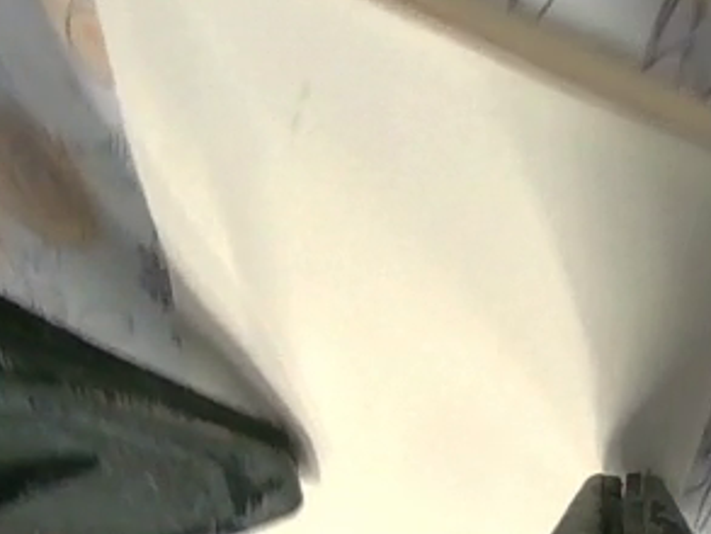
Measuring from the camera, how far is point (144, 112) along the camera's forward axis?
0.17 meters

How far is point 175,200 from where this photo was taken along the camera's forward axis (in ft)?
0.59

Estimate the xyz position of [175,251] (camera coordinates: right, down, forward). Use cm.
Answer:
(-2.8, -0.2, 18.8)

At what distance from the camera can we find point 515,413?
150mm

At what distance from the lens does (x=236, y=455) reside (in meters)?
0.19

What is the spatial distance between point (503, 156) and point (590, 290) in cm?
1.9

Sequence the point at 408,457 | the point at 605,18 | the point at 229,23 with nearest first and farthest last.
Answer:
the point at 605,18 → the point at 229,23 → the point at 408,457

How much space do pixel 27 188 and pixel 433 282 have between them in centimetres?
9.3

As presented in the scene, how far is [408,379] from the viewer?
0.536 feet

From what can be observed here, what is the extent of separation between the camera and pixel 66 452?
177 millimetres

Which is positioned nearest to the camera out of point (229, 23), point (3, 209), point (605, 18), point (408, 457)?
point (605, 18)

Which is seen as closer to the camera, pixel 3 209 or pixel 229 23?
pixel 229 23

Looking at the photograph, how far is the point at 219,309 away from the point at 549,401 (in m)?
0.07

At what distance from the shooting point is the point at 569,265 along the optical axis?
12.8 cm

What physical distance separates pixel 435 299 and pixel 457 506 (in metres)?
0.04

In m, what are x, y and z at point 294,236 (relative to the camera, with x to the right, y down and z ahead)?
(-0.008, -0.004, 0.162)

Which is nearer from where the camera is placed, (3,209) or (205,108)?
(205,108)

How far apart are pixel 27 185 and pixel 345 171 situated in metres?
0.08

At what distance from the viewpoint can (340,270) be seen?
0.523ft

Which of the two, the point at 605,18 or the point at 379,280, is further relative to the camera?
the point at 379,280

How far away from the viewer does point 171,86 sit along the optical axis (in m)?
0.16

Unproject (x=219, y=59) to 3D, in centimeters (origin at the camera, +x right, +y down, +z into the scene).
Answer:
(-1.7, -2.7, 15.3)

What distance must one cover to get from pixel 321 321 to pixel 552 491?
45mm
